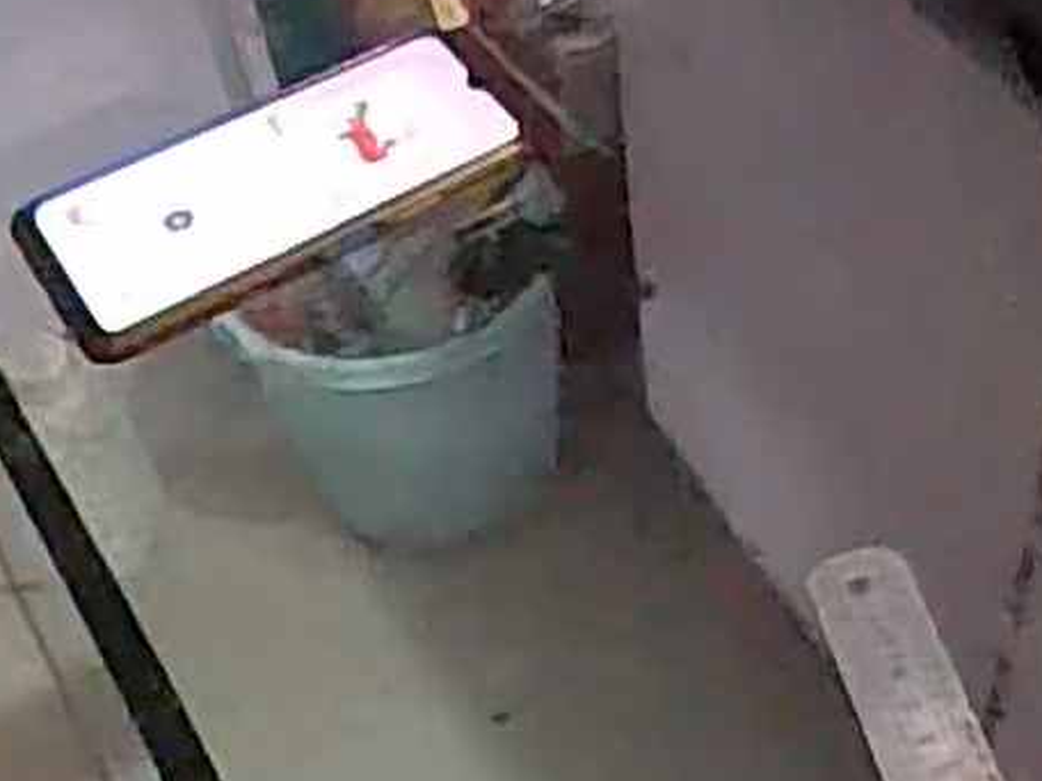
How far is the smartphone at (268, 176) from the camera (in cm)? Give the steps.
Opposite edges: (46, 299), (486, 87)
True size parallel to the image plane ~ 16.3 cm
Size in pixels = sqrt((486 - 46)**2 + (299 - 87)**2) = 488 px
Focal length ~ 1650 px
Depth = focal length * true size / size in pixels = 1650 * 16.3 / 488 = 55.1 cm
